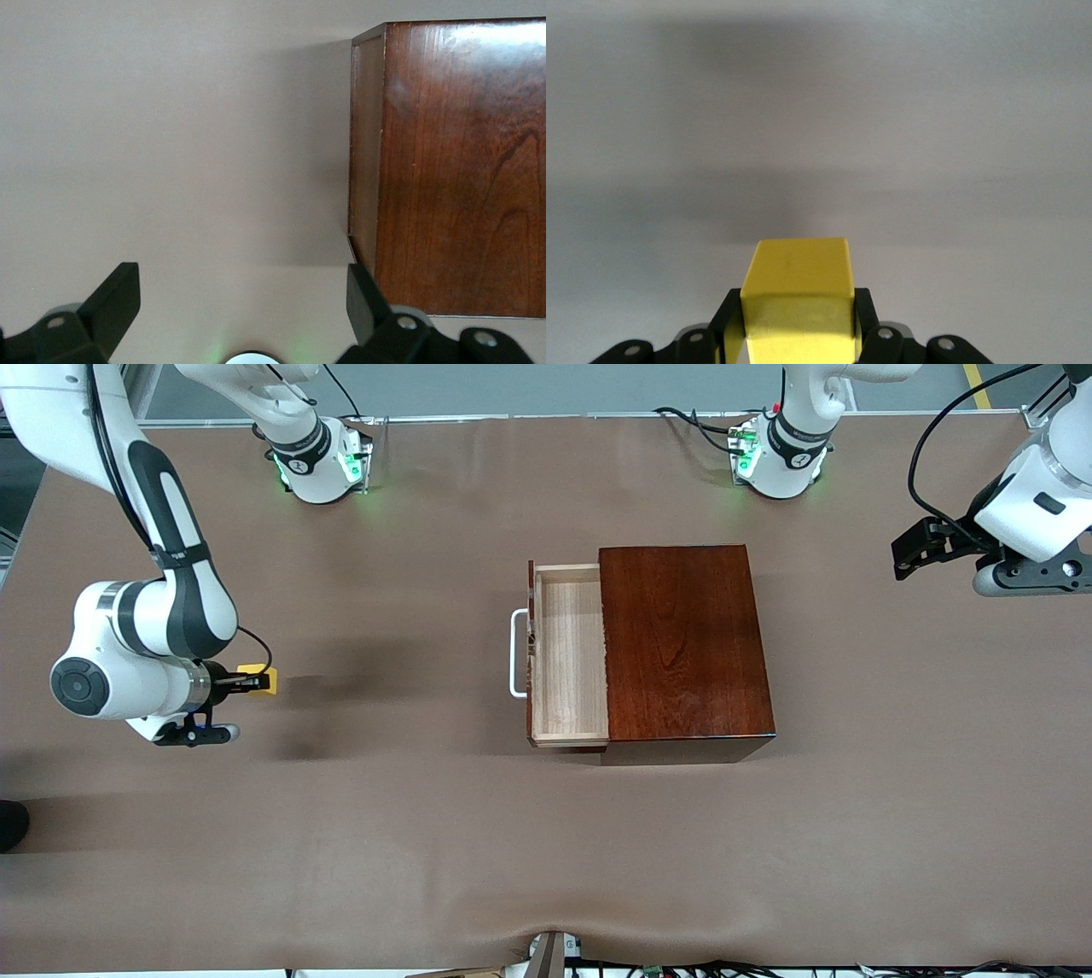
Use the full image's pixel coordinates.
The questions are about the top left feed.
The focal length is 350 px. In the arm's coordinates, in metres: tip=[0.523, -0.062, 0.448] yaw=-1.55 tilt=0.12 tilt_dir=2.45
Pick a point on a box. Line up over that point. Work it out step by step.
Box: at (463, 163)
Spot straight below the gripper: (280, 137)
Offset right in the picture ≈ 0.209 m
Offset up in the picture ≈ 0.001 m
Picture right, in the arm's axes = (cos(yaw), sin(yaw)) = (cos(-1.55), sin(-1.55)) = (0.021, -1.000)
Picture up, in the arm's axes = (-sin(yaw), cos(yaw)) = (1.000, 0.021)
Move = offset right × picture right + offset up × picture up = 0.209 × (0.021, -1.000) + 0.001 × (1.000, 0.021) = (0.005, -0.209) m
New position = tip + move = (0.523, -0.062) + (0.005, -0.209) = (0.528, -0.271) m
Distance to move = √(0.005² + (-0.209)²) = 0.209 m
Already lined up (within 0.02 m)? 0.209 ≥ 0.02, so no
